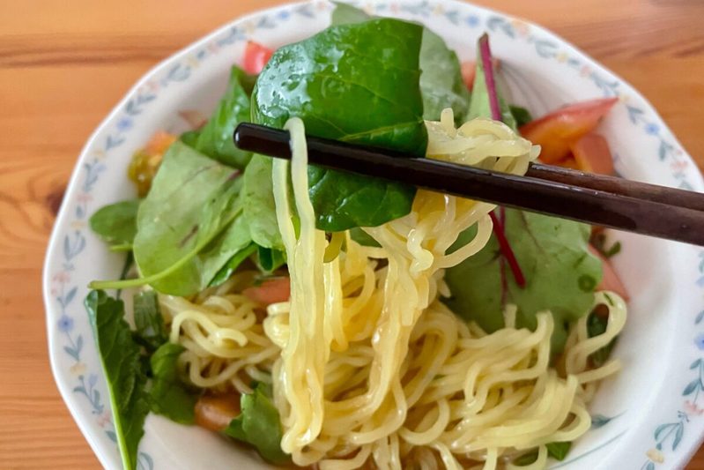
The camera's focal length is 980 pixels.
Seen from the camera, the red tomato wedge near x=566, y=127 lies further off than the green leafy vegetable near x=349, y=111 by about 0.102 meters.
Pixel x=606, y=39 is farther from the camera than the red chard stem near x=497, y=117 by 0.076 meters.
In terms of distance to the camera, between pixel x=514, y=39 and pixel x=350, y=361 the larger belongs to pixel x=514, y=39.
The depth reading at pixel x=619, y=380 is 0.309 meters.
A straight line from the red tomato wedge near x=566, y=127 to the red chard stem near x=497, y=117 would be 0.033 meters long.
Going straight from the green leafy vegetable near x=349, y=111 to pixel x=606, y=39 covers 0.196 meters.
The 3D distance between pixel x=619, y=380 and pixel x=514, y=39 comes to 0.132 meters.
